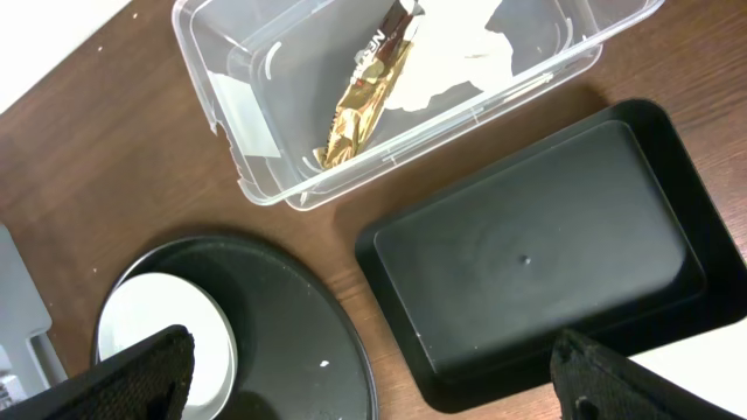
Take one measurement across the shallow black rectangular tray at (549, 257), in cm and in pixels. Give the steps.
Physical size ≈ 27.6 cm
Edges: (399, 344), (709, 197)
Size in pixels = sqrt((709 - 399)^2 + (344 - 197)^2) = 343 px
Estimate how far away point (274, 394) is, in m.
0.418
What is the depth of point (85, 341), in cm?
48.6
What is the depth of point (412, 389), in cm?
38.1
